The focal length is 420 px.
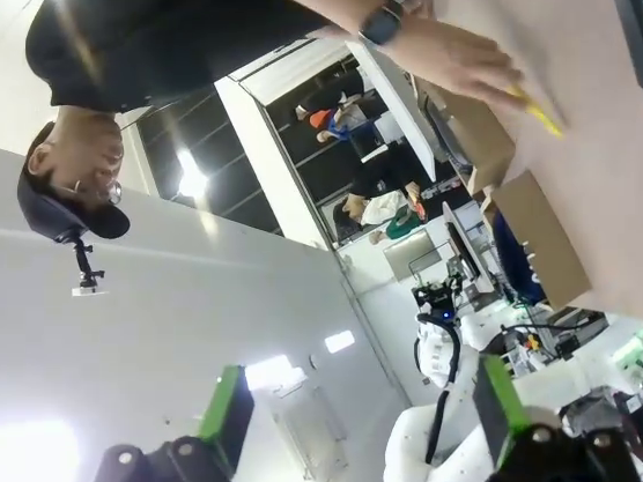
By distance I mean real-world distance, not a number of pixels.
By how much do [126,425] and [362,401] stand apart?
10.148 ft

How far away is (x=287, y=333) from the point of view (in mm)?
3711

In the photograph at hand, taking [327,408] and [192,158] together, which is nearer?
[327,408]

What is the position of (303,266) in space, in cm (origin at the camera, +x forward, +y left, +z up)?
(500.4, 21.7, -30.6)

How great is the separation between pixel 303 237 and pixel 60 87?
486.9 centimetres

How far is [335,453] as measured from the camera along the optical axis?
313.1 centimetres

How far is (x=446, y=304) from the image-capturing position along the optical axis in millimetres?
1150

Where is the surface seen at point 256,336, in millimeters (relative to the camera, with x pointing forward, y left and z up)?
(3191, 519, -752)

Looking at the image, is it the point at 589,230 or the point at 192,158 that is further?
the point at 192,158

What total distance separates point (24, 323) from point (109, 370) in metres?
0.496

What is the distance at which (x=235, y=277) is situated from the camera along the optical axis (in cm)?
343.2

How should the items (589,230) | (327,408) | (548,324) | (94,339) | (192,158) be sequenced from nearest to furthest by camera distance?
(589,230)
(94,339)
(548,324)
(327,408)
(192,158)

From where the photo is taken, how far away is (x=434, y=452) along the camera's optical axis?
0.968 m

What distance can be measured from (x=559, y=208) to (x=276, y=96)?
5717 millimetres

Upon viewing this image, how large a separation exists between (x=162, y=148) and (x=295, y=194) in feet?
6.693

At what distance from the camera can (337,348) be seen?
4.519 metres

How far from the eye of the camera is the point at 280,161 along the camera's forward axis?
555.6 cm

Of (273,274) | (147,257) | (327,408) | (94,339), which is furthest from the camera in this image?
(273,274)

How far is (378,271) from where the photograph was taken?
6.183 metres

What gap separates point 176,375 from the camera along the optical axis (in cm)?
220.0

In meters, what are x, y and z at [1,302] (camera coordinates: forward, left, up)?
(1.374, 1.351, -0.237)

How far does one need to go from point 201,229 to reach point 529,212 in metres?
3.042

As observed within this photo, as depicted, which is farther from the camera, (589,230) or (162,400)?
(162,400)
